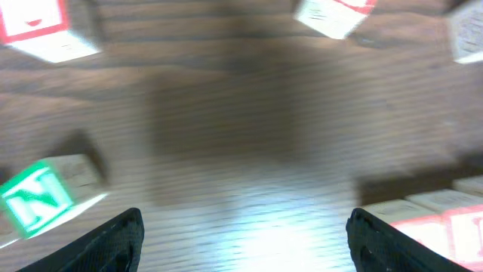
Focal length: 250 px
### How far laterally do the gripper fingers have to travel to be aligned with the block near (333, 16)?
1.9 in right

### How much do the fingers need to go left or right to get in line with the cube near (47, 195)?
3.7 in left

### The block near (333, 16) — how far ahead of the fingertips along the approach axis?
2.9 in

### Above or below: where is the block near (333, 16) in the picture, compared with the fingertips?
above

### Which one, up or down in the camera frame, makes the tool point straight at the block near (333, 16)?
up

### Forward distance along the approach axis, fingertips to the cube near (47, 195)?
0.9 in

